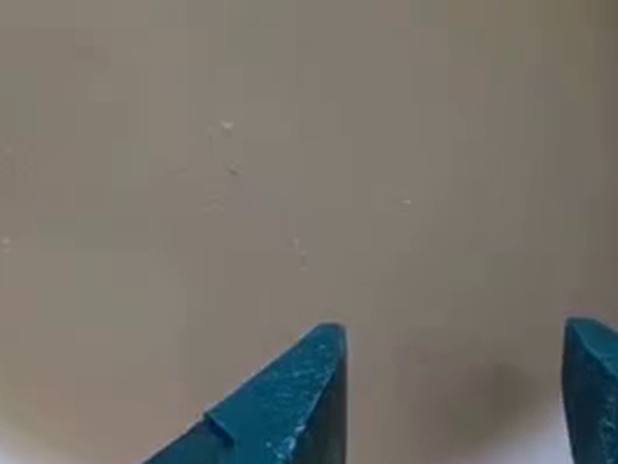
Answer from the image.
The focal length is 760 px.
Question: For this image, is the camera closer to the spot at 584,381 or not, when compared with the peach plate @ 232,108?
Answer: yes

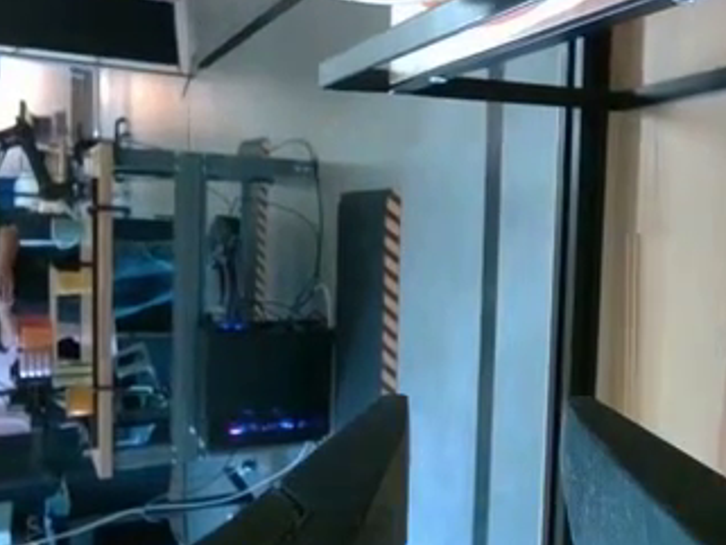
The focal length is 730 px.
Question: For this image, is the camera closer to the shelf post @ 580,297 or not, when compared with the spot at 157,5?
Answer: yes

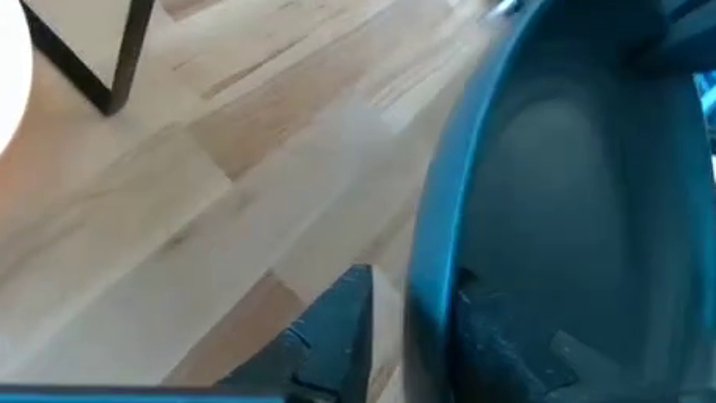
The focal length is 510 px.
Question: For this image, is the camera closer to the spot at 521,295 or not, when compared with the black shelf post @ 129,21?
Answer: yes

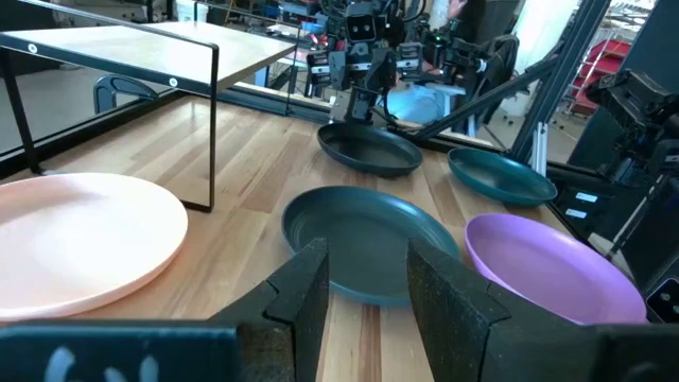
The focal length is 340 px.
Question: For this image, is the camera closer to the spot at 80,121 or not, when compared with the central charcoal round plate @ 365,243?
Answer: no

